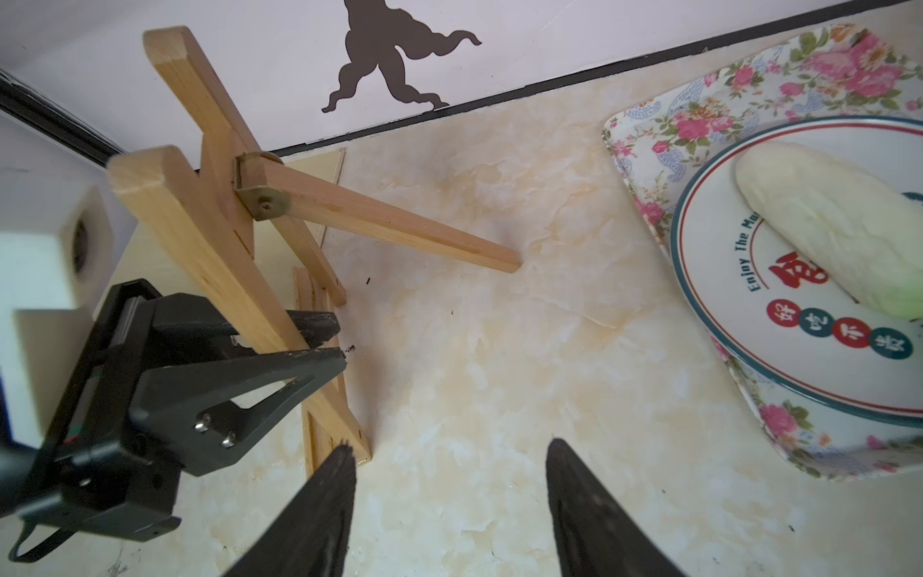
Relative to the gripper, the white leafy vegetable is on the right.
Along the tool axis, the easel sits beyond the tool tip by 4.8cm.
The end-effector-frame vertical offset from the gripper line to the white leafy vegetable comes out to 4.8cm up.
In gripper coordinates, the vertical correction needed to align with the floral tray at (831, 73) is 11.0cm up.
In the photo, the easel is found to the left of the gripper.
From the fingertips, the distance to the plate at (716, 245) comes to 26.9cm.
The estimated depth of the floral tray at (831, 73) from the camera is 28.0cm.
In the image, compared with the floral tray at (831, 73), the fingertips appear lower.
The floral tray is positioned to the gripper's right.
